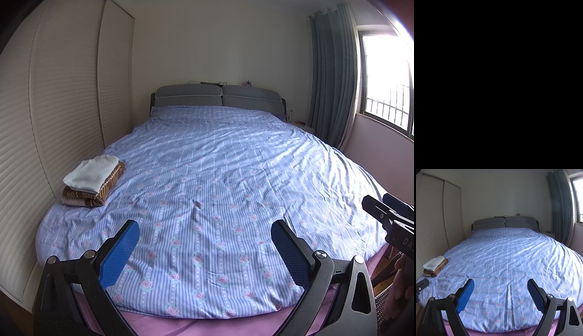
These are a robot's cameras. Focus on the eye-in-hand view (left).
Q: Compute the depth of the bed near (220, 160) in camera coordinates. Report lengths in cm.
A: Somewhere near 66.9 centimeters.
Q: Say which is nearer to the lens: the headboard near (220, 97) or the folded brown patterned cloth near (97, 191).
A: The folded brown patterned cloth, it seems.
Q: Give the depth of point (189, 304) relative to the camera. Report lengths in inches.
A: Roughly 8.7 inches.
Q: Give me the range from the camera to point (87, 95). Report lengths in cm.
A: Close to 110.0 centimeters.
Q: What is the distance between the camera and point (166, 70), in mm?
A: I'd estimate 1923 millimeters.
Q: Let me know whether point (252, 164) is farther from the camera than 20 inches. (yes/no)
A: Yes
